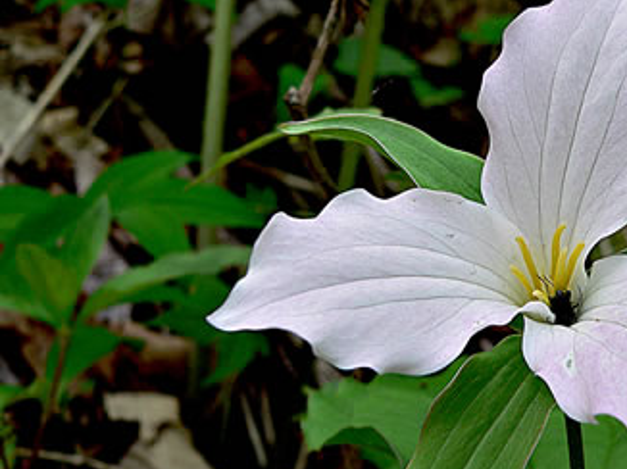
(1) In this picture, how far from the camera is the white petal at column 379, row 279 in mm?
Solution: Looks like 231 mm.
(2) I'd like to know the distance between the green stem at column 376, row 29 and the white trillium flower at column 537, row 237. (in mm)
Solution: Around 140 mm.
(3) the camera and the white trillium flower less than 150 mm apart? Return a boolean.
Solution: false
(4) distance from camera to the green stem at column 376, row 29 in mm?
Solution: I'd estimate 379 mm.
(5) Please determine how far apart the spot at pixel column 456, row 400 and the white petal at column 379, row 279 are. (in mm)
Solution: My estimate is 23 mm.
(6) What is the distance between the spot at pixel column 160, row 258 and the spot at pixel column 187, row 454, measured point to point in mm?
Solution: Best guess: 73 mm.
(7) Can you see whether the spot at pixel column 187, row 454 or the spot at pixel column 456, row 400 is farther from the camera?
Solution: It would be the spot at pixel column 187, row 454.
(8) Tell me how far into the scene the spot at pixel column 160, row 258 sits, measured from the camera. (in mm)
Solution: Depth: 337 mm.
